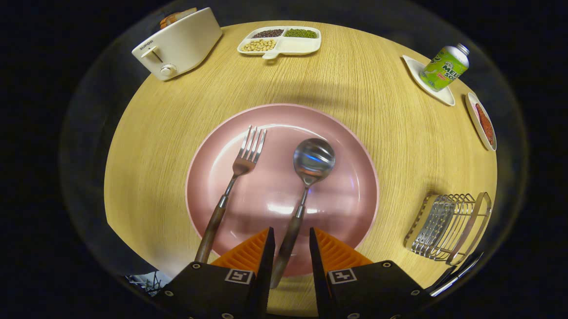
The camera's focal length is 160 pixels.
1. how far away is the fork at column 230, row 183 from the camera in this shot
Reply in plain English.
Relative to the camera, the fork at column 230, row 183 sits at a depth of 166 millimeters.
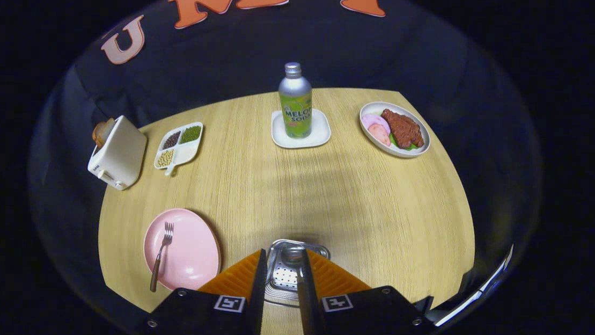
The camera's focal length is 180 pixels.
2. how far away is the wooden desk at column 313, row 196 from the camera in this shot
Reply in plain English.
Relative to the camera, the wooden desk at column 313, row 196 sits at a depth of 321 millimeters.
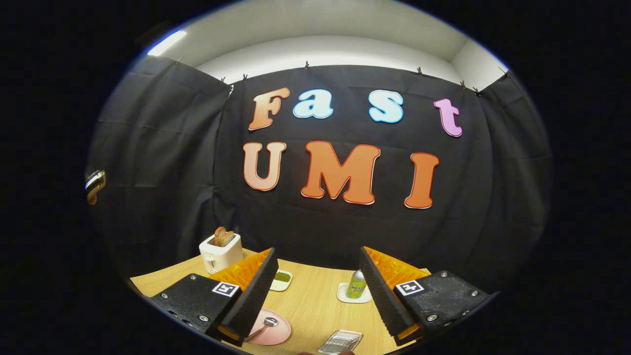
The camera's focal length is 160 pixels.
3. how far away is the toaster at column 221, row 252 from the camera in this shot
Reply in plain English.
Relative to the camera, the toaster at column 221, row 252 sits at a depth of 441 millimeters.
